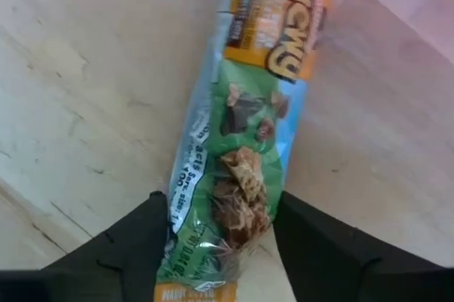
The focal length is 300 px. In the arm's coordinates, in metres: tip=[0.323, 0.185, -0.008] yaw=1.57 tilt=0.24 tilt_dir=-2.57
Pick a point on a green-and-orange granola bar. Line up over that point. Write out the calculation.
Green-and-orange granola bar: pixel (241, 158)
Spot straight below the gripper: (227, 209)
Error right in the picture ≈ 0.004 m
Error up in the picture ≈ 0.022 m
Picture right, in the arm's axes = (cos(yaw), sin(yaw)) = (cos(1.57), sin(1.57)) = (0.001, 1.000)
Picture up, in the arm's axes = (-sin(yaw), cos(yaw)) = (-1.000, 0.001)
Move = error right × picture right + error up × picture up = 0.004 × (0.001, 1.000) + 0.022 × (-1.000, 0.001) = (-0.022, 0.004) m
New position = tip + move = (0.323, 0.185) + (-0.022, 0.004) = (0.301, 0.189) m
Distance to move = √((-0.022)² + 0.004²) = 0.022 m
Lined up already (within 0.02 m)? 0.022 ≥ 0.02, so no
